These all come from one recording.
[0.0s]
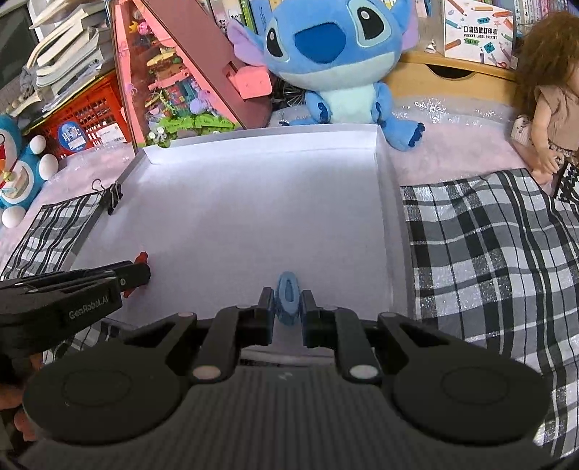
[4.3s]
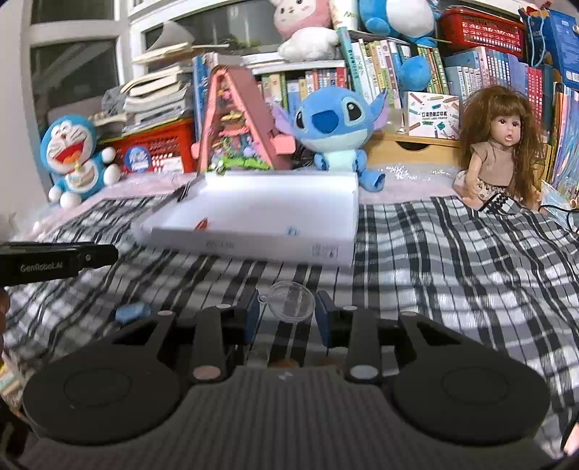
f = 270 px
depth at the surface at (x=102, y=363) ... 5.0cm.
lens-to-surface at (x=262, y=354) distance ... 19.3cm.
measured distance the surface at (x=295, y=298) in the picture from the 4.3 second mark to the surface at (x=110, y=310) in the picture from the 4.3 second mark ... 20.0cm.
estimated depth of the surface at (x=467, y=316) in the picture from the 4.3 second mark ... 19.7cm.
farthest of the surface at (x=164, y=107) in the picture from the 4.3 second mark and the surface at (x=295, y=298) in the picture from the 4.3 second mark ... The surface at (x=164, y=107) in the picture from the 4.3 second mark.
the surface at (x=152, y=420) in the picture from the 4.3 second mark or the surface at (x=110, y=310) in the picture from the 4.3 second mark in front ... The surface at (x=152, y=420) in the picture from the 4.3 second mark.
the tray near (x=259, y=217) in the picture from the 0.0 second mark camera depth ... 23.3cm.
